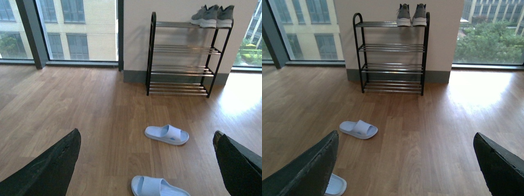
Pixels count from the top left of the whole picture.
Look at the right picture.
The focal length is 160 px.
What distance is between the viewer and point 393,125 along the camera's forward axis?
92.7 cm

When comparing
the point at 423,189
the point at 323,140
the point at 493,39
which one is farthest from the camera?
the point at 493,39

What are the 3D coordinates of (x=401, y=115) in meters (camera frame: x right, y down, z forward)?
(0.048, 0.097, 1.004)

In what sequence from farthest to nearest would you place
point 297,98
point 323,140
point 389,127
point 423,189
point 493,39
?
point 493,39, point 297,98, point 389,127, point 423,189, point 323,140

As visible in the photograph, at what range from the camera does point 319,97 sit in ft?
3.88

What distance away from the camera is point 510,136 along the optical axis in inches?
33.66

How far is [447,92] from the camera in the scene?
124.5 centimetres

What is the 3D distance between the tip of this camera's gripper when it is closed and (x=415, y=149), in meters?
0.72

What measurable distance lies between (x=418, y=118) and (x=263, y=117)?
0.94 m

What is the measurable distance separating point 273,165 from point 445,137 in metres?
0.82

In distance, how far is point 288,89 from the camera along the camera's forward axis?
4.221ft

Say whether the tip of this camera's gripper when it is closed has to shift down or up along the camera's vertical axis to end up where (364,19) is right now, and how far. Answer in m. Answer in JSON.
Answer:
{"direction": "up", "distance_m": 0.606}

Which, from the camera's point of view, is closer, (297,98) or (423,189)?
(423,189)

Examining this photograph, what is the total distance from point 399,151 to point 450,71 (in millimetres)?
864

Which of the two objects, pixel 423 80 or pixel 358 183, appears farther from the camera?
pixel 423 80

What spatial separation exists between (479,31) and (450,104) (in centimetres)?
93.2

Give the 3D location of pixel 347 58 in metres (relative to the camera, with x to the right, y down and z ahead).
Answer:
(-0.382, -0.346, 1.358)

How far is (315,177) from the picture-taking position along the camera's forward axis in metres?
0.07

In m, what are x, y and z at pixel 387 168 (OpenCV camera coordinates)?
(-0.025, 0.295, 0.702)

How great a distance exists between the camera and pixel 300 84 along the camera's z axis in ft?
4.45

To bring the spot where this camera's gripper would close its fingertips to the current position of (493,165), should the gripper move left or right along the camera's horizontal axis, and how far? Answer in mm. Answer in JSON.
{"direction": "right", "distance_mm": 42}

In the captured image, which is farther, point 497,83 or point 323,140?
point 497,83

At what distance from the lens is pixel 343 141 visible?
0.83 m

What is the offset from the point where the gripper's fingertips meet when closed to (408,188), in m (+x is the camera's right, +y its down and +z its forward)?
(0.052, 0.319, 0.522)

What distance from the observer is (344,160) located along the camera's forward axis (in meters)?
0.74

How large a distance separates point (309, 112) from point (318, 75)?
0.59 meters

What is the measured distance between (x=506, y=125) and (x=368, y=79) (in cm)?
106.0
